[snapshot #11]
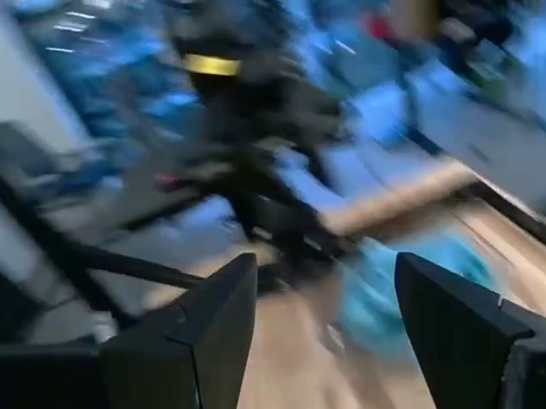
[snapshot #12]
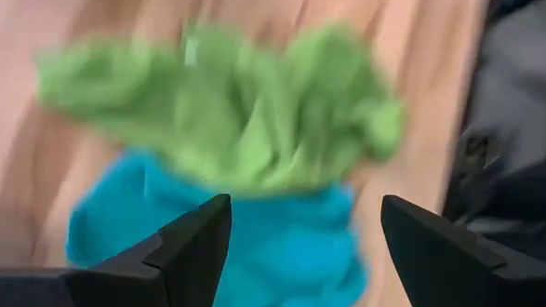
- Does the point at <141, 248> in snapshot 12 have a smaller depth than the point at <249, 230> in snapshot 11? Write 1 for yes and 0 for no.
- 1
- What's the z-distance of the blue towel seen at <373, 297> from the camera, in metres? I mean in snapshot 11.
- ~0.48 meters
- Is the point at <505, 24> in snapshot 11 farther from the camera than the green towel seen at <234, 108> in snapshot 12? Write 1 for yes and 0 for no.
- 1
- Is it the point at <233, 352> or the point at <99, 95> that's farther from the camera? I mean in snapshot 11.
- The point at <99, 95>
